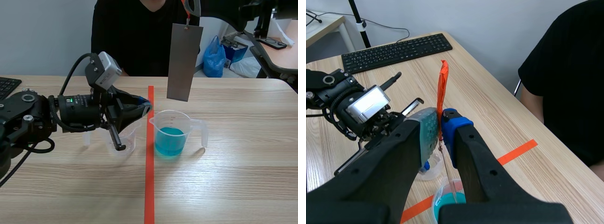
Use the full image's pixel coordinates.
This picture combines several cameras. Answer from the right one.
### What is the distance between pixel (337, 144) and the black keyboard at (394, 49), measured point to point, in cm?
42.6

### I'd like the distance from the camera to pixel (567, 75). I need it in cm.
50.8

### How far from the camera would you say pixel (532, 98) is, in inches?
25.2

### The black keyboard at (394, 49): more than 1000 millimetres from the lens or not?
No.

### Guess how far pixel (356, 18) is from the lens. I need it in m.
0.717

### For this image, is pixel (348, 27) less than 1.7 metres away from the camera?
Yes.

